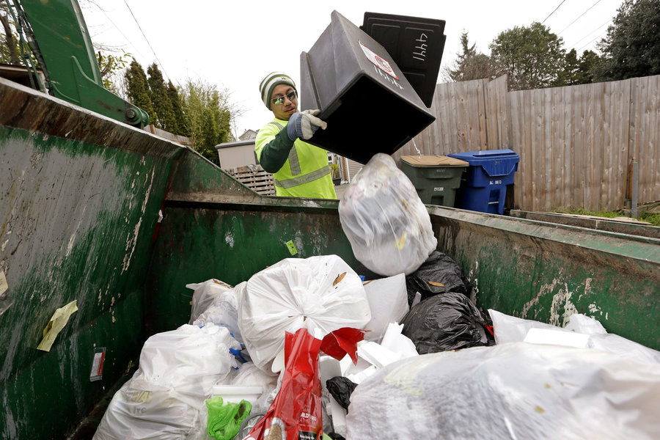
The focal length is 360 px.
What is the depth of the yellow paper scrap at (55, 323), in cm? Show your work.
Opposite edges: (73, 300), (39, 350)
Real span ≈ 21.7 cm
Apparent span = √((73 - 39)² + (350 - 300)²) = 60 px
Depth = focal length · real span / apparent span = 360 · 21.7 / 60 = 130.2 cm
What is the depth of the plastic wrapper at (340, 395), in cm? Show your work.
Opposite edges: (348, 378), (337, 403)
Real span ≈ 8.7 cm
Apparent span = √((348 - 337)² + (403 - 378)²) = 27 px
Depth = focal length · real span / apparent span = 360 · 8.7 / 27 = 116.0 cm
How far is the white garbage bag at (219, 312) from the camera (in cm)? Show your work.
Opposite edges: (187, 284), (242, 343)
Real span ≈ 40.1 cm
Apparent span = √((242 - 187)² + (343 - 284)²) = 81 px
Depth = focal length · real span / apparent span = 360 · 40.1 / 81 = 178.2 cm
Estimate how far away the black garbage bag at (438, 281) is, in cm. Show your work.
Opposite edges: (407, 292), (469, 281)
Real span ≈ 30.5 cm
Apparent span = √((469 - 407)² + (292 - 281)²) = 63 px
Depth = focal length · real span / apparent span = 360 · 30.5 / 63 = 174.3 cm
